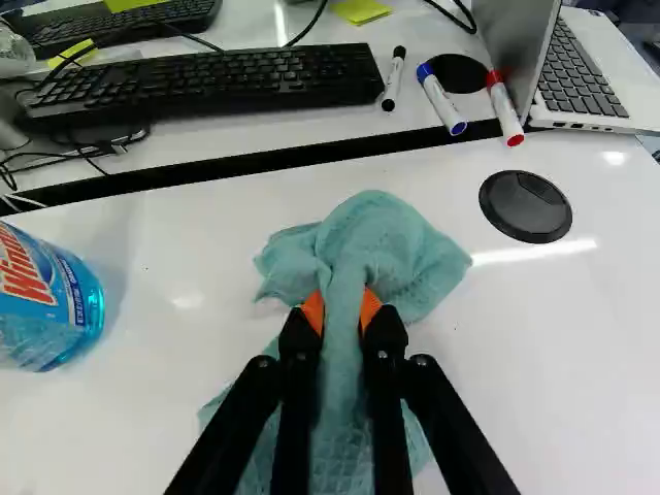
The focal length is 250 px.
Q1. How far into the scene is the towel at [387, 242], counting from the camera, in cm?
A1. about 17.6 cm

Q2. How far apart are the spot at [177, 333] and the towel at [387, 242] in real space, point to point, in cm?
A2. about 18.7 cm

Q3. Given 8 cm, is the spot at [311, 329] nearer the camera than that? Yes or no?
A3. no

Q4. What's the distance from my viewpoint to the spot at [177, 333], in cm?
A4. about 20.6 cm

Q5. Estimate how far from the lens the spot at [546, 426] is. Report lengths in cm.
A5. about 17.2 cm

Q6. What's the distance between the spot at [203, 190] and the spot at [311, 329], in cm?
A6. about 22.0 cm

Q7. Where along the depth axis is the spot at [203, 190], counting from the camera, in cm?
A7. about 26.9 cm

